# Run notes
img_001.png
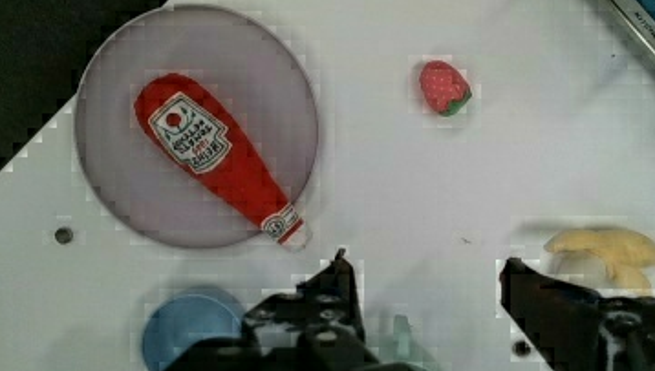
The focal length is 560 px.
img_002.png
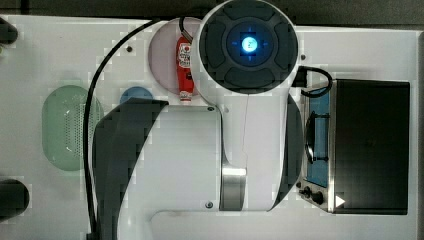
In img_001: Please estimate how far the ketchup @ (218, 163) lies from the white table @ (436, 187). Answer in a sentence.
The distance is about 228mm.

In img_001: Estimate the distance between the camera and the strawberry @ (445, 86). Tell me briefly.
578mm.

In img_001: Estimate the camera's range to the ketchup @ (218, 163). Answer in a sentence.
I'd estimate 525mm.

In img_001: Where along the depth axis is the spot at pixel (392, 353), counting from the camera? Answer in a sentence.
The camera is 583mm from the spot at pixel (392, 353).

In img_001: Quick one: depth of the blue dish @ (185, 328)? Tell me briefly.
Estimated at 549mm.

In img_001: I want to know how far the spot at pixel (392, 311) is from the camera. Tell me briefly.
Maybe 585mm.

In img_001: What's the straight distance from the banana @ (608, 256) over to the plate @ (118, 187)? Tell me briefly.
Just about 501mm.

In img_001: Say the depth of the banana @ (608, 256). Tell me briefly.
Estimated at 583mm.

